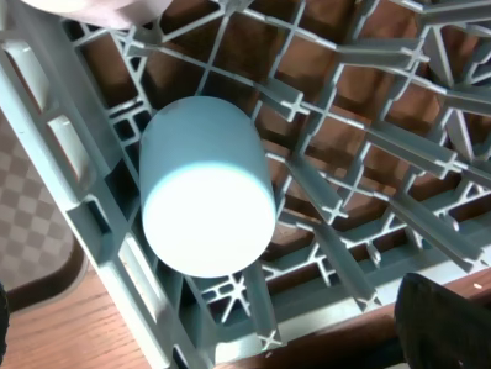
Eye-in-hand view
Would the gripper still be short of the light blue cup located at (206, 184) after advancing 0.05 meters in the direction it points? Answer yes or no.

Yes

